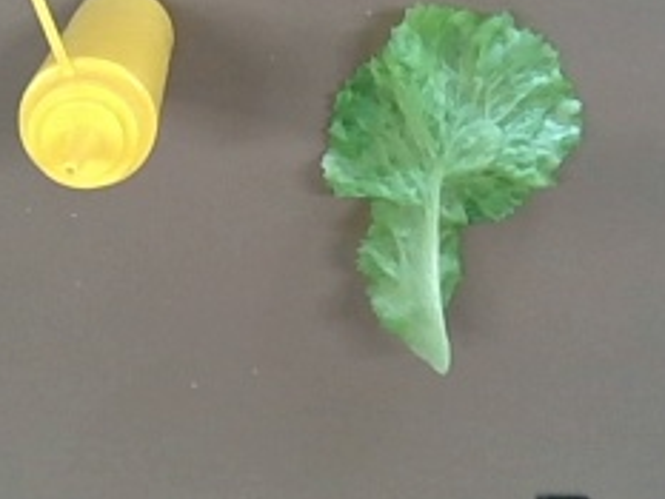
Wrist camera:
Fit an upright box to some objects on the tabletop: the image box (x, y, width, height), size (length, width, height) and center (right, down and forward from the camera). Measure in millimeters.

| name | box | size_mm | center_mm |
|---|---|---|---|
| green lettuce leaf | [323, 6, 259, 368] | [149, 105, 37] | [48, -40, 521] |

